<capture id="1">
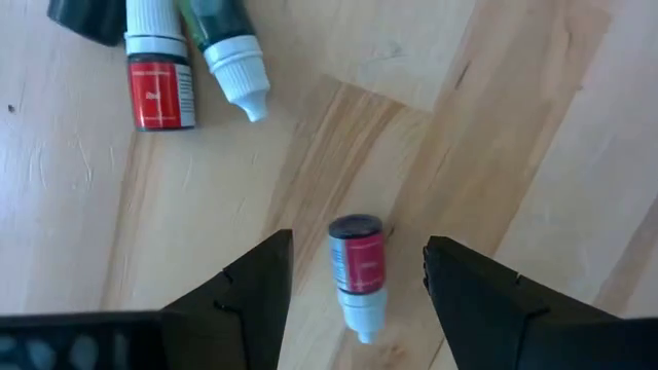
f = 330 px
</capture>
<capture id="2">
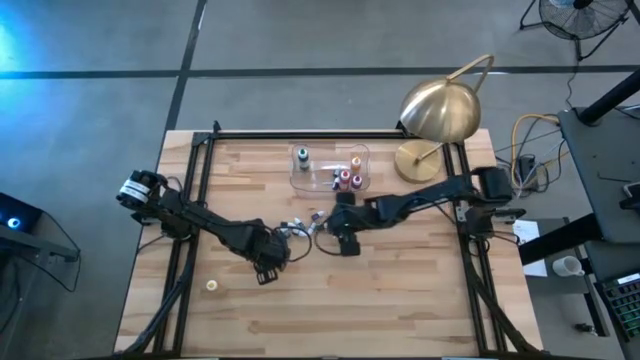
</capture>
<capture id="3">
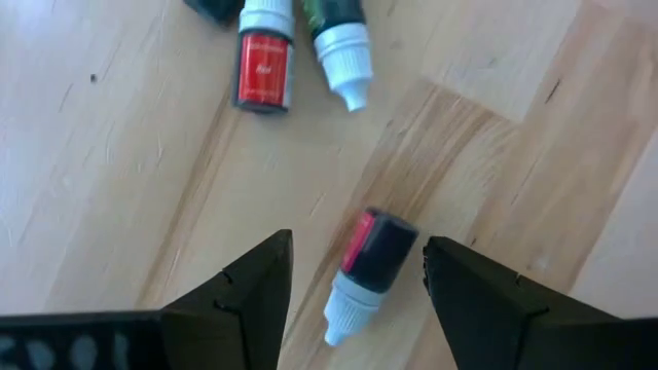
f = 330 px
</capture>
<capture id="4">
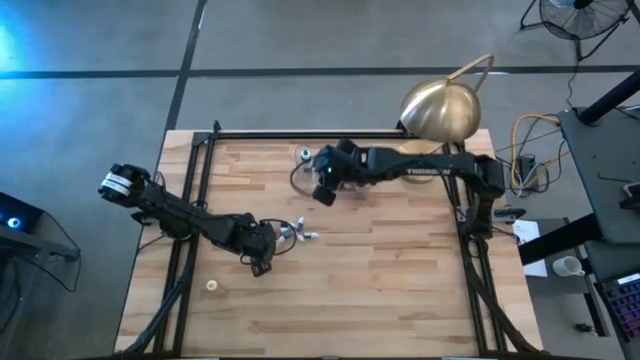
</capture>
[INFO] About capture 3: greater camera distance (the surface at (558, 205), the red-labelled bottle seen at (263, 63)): surface at (558, 205)
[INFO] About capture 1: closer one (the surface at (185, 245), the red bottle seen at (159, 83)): red bottle seen at (159, 83)
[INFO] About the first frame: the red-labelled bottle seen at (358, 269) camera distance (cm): 11.7
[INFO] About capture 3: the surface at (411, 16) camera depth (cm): 12.2
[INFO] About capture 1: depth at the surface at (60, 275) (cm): 13.7
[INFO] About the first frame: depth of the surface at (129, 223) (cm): 13.2
